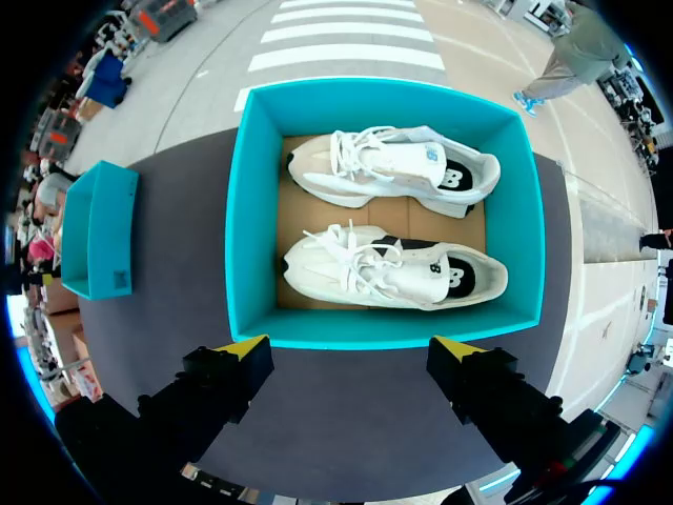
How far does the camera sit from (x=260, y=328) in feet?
0.746

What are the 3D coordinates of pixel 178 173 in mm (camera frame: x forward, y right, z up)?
(333, -361, 179)

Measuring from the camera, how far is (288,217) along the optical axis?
331mm

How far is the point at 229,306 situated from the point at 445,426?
0.477m

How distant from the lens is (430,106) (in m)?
0.235

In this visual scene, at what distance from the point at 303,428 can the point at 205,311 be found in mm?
299

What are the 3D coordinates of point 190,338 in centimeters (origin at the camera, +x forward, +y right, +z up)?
(33.8, -32.1, -15.9)

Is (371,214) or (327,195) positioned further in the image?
(371,214)

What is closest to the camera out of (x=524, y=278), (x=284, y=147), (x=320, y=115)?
(x=524, y=278)

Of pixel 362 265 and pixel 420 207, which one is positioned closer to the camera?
pixel 362 265

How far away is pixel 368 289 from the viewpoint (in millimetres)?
241

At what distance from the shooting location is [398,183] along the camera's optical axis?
23.9 cm

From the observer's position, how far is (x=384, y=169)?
0.776 feet

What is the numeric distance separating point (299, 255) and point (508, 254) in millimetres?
302

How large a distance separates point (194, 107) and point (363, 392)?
784 mm

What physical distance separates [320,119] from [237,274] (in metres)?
0.244

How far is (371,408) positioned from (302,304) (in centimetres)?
23.7

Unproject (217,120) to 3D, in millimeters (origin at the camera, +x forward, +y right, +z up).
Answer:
(374, -314, 324)

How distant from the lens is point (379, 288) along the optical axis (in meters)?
0.240

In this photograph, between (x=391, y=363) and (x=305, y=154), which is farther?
(x=391, y=363)

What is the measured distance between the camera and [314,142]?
26.5cm

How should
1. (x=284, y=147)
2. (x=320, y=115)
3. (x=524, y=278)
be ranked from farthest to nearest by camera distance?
(x=284, y=147), (x=320, y=115), (x=524, y=278)

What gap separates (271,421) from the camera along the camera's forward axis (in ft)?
1.121
